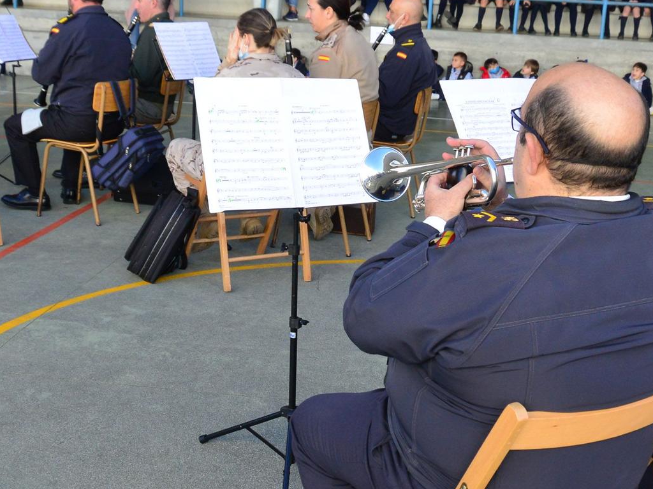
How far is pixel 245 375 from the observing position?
12.8 ft

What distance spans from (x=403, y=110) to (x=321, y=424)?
4463mm

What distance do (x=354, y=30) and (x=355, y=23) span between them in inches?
13.0

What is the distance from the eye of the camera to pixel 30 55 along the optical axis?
6.26m

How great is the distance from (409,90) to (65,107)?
2343 mm

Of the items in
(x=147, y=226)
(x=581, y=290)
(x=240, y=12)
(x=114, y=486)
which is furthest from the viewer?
(x=240, y=12)

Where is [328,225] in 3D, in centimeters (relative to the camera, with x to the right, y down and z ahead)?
(1, -13, 601)

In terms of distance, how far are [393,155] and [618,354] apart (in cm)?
103

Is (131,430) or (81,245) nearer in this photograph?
(131,430)

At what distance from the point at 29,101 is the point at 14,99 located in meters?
3.78

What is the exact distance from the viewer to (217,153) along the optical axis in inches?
132

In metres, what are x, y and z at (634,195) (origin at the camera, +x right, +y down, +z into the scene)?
(0.69, -0.11, 2.01)

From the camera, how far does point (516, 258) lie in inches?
70.9

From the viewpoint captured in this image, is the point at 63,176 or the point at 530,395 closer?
the point at 530,395

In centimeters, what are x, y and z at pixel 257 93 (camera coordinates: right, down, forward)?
(-25, -56, 340)

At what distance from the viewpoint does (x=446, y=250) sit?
1.86 meters

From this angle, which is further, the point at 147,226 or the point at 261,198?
the point at 147,226

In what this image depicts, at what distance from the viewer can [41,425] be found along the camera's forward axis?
344 centimetres

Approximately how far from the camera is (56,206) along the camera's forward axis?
250 inches

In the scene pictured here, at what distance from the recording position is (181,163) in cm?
526

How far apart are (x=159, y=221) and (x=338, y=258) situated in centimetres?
117

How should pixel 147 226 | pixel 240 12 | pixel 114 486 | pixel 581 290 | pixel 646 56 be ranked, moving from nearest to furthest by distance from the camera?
pixel 581 290
pixel 114 486
pixel 147 226
pixel 646 56
pixel 240 12

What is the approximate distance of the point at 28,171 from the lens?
615 cm
